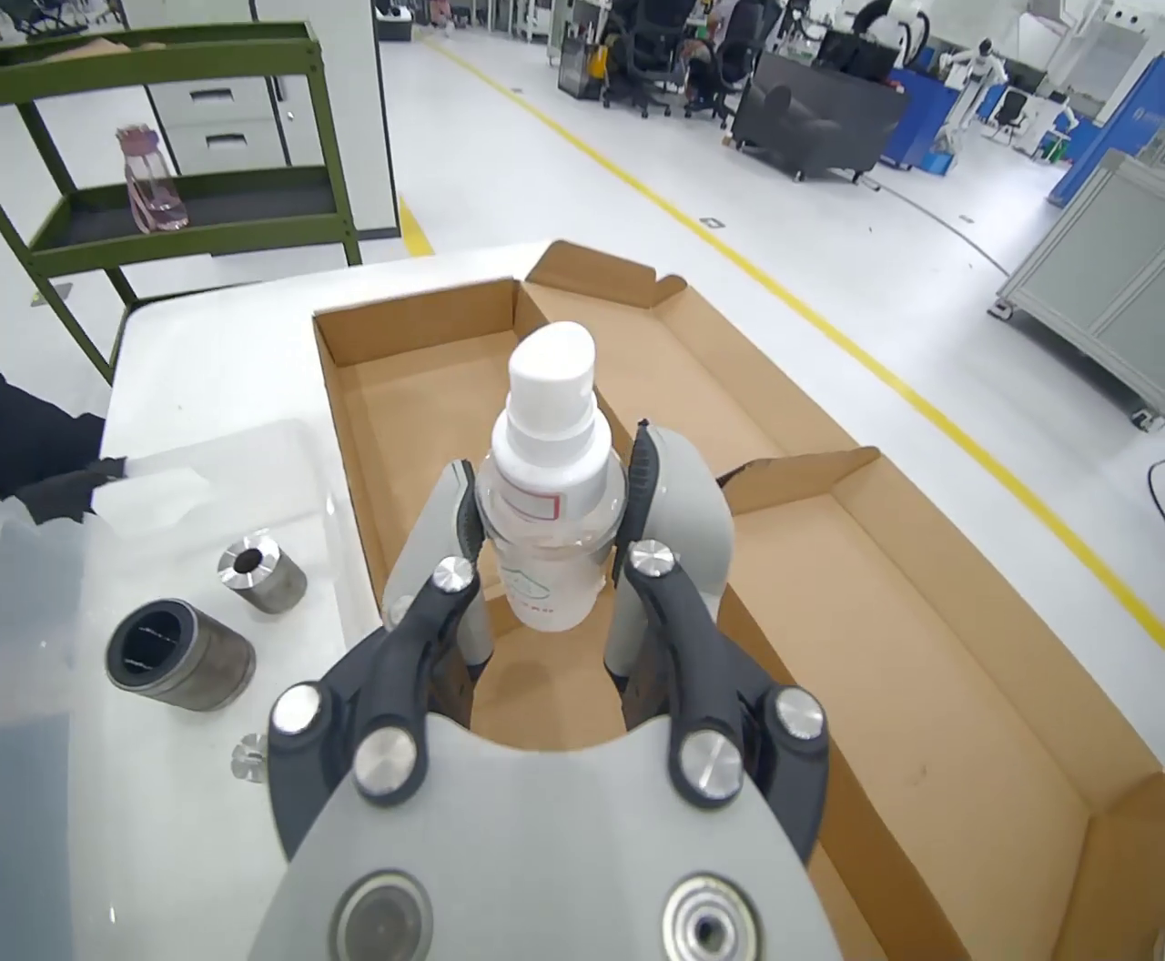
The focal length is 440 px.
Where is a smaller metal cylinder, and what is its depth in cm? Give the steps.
Location: (257, 569)
Edge pixels: (232, 545), (292, 605)
Span in the image = sqrt((292 - 232)^2 + (605 - 545)^2) = 85 px
True span ≈ 5.8 cm
Depth = focal length * true span / span in the image = 440 * 5.8 / 85 = 30.0 cm
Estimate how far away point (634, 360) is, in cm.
44.2
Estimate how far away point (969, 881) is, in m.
0.194
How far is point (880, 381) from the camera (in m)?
1.491
